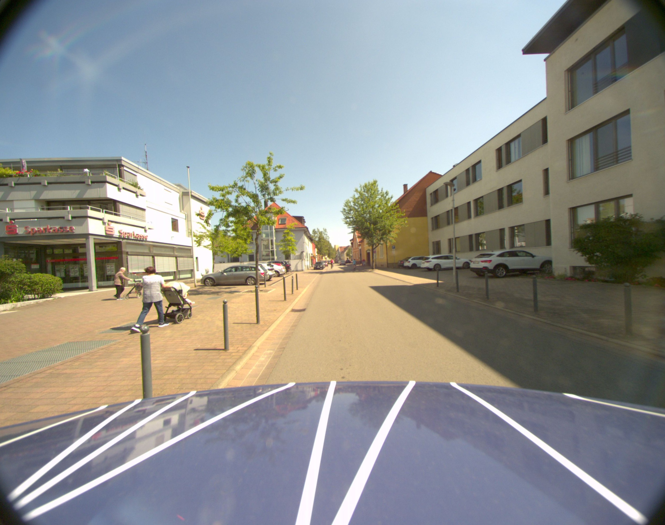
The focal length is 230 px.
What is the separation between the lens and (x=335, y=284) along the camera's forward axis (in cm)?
1570

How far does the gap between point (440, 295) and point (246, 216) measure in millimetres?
9758

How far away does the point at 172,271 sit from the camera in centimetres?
2147

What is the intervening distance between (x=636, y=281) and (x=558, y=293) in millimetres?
3337

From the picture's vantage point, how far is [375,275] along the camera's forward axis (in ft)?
72.1

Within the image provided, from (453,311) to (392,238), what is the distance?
88.1 feet

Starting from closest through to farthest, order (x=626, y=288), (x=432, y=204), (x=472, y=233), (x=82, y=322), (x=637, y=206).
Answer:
(x=82, y=322)
(x=626, y=288)
(x=637, y=206)
(x=472, y=233)
(x=432, y=204)

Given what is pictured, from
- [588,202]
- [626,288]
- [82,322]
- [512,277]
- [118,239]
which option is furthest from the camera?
[118,239]

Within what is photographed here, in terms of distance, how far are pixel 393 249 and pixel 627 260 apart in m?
24.3

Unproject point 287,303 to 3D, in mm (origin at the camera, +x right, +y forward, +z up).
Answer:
(-1900, 9591, -1594)

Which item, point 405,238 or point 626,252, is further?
point 405,238

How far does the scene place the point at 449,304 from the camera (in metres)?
8.06

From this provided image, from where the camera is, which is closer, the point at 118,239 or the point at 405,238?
the point at 118,239

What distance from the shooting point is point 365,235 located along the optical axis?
30578mm

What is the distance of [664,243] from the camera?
7242 millimetres

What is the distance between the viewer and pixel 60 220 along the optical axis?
45.7 feet

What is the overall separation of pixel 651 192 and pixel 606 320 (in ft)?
23.4

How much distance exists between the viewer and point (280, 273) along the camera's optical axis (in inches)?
962

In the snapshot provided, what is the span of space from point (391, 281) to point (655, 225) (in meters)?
11.1

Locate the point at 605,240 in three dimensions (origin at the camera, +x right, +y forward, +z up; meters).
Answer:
(9.47, 8.14, 0.86)

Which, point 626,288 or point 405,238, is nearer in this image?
point 626,288

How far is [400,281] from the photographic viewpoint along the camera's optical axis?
15.7 m

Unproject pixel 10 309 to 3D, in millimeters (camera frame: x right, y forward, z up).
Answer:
(-13621, 9834, -1846)
